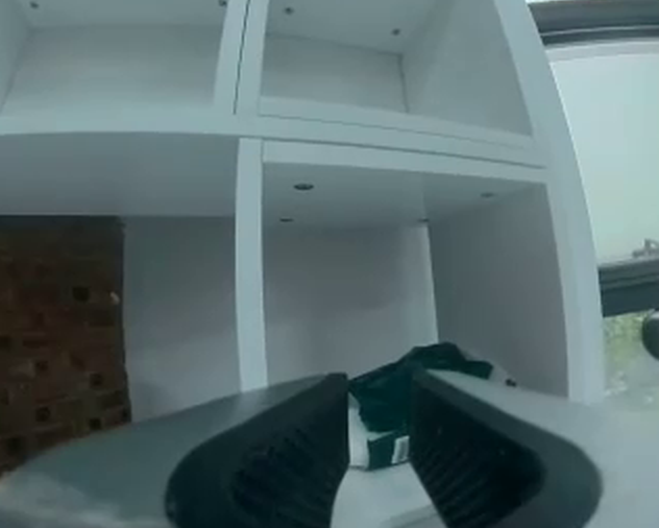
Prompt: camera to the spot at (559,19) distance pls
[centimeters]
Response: roughly 60.3 centimeters

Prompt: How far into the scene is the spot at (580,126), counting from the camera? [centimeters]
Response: roughly 74.2 centimeters

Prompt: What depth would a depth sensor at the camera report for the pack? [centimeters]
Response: roughly 27.7 centimeters

